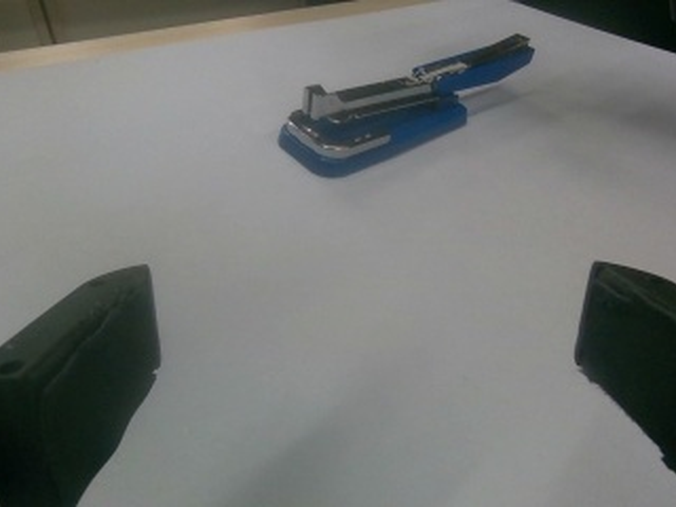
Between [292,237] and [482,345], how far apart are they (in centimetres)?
10.0

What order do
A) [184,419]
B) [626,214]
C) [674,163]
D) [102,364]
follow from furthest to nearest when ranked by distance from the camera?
[674,163], [626,214], [184,419], [102,364]

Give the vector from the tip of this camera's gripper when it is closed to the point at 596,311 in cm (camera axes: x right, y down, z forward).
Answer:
(4.1, 0.3, -3.0)

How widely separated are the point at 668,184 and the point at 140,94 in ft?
1.18

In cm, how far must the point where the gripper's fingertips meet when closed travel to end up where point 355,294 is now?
8.9

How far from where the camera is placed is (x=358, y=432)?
15.7cm

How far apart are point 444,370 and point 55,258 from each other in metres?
0.17

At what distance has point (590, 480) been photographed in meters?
0.15

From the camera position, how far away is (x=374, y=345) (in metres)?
0.18

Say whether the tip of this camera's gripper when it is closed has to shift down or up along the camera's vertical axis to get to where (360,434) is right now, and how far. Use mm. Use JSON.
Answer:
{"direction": "down", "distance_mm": 54}

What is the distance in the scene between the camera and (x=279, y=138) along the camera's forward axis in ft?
0.93

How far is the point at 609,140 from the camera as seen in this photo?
33.6 cm

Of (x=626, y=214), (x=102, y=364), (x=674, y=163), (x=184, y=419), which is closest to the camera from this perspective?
(x=102, y=364)

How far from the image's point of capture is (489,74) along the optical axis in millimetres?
338

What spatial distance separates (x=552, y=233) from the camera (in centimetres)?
24.9

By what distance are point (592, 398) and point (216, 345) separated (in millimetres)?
145

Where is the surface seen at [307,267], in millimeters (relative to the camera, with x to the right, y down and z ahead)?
(-14, 6, 211)

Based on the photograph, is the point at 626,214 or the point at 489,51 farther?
the point at 489,51

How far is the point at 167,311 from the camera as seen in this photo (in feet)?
0.61

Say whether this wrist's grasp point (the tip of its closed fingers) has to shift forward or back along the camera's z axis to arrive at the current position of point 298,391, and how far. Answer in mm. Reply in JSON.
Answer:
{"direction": "forward", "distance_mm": 52}

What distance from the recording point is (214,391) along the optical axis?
162 mm

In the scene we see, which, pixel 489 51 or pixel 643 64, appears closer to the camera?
pixel 489 51

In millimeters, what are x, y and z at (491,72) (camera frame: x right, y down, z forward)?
(111, -132, 337)

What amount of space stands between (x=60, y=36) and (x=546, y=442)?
5.061 ft

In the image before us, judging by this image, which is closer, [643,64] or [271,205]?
[271,205]

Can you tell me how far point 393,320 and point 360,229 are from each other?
59 millimetres

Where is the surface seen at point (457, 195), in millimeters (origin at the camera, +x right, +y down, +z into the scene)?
(68, -33, 265)
